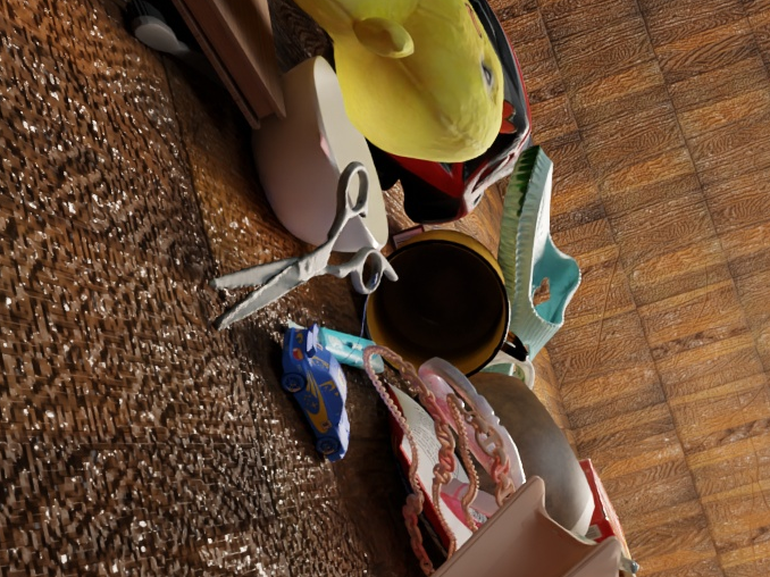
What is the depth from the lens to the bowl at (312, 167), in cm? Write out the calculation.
Edge pixels: (291, 68), (352, 253)
Real span across the line of sight: about 11.2 cm
Span in pixels = sqrt((352 - 291)^2 + (253 - 68)^2) = 195 px
Focal length: about 1040 px
Depth = focal length * real span / span in pixels = 1040 * 11.2 / 195 = 59.7 cm
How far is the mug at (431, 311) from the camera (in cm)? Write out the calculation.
Edge pixels: (364, 304), (510, 304)
Real span across the line of sight: about 10.6 cm
Span in pixels = 510 - 364 = 146 px
Depth = focal length * real span / span in pixels = 1040 * 10.6 / 146 = 75.5 cm
